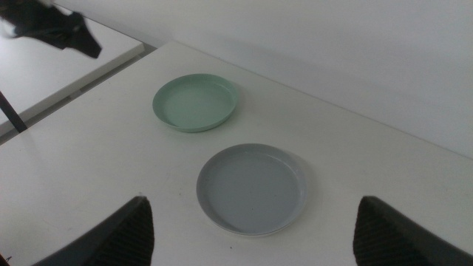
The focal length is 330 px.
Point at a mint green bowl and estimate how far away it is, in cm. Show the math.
Location: (196, 100)
Endpoints: (153, 103), (236, 103)
Size in the image = 236 − 153 = 83 px
Actual size ≈ 17.9 cm
Distance from the camera = focal length × actual size / size in the image = 330 × 17.9 / 83 = 71.2 cm
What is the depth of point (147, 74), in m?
0.825
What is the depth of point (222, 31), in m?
0.806
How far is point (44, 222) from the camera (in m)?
0.553
